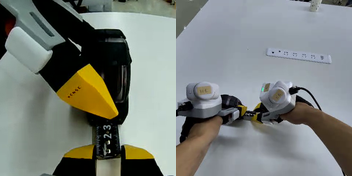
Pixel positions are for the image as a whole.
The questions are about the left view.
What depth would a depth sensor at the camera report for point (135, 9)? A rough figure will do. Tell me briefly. Somewhere near 271 cm.
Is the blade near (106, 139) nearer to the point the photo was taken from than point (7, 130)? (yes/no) Yes.
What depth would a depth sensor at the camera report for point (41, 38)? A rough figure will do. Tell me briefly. Looks like 8 cm.
